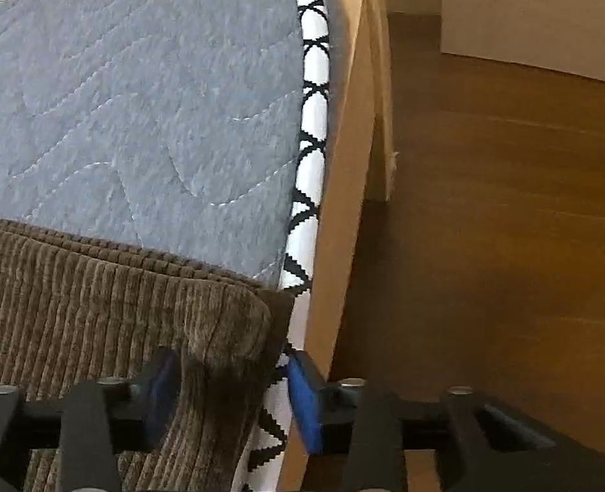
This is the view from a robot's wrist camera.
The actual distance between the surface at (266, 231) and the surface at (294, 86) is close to 4.1in.
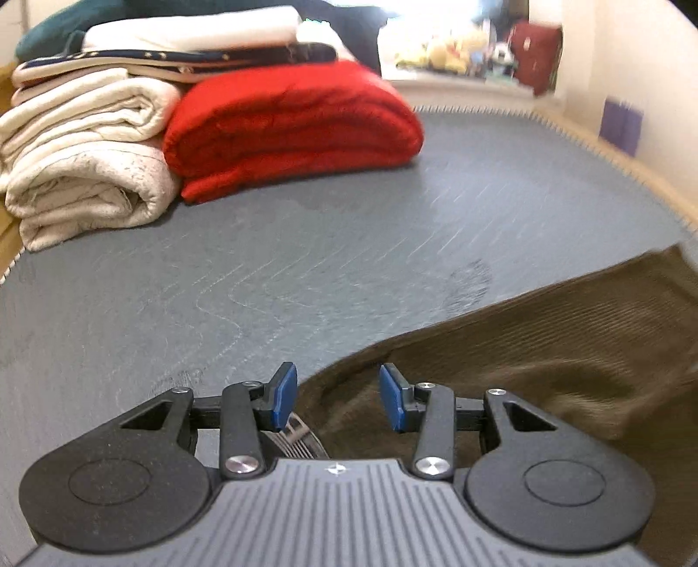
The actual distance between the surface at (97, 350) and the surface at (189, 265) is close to 8.8in.
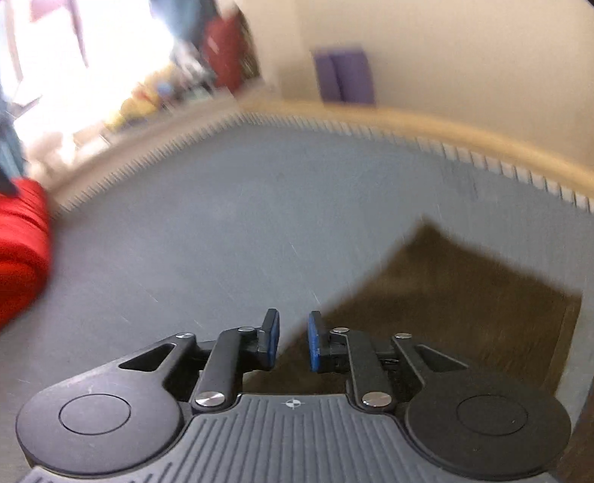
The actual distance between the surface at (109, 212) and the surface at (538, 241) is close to 36.7in.
